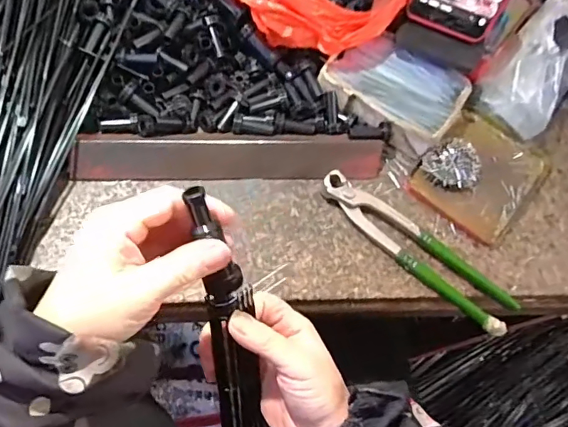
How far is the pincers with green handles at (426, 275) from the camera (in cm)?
43.2
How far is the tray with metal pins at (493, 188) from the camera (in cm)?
46.1
